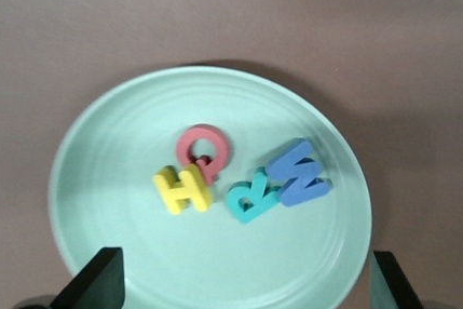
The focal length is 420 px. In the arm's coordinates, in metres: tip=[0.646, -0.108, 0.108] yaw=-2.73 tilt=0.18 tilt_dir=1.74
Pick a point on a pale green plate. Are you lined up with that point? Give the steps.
Pale green plate: at (185, 271)
Going straight down, the gripper lands at: (264, 169)
Offset right in the image ≈ -0.058 m
Offset up in the image ≈ -0.080 m
Image right, in the arm's axes = (cos(yaw), sin(yaw)) = (cos(-2.73), sin(-2.73)) = (-0.916, -0.400)
Image up, in the arm's axes = (-sin(yaw), cos(yaw)) = (0.400, -0.916)
Move = offset right · image right + offset up · image up = -0.058 · (-0.916, -0.400) + (-0.080) · (0.400, -0.916) = (0.021, 0.096) m
New position = tip + move = (0.646, -0.108) + (0.021, 0.096) = (0.667, -0.012) m
Length of the move = √(0.021² + 0.096²) = 0.098 m
Lined up (within 0.02 m)? 0.098 ≥ 0.02, so no
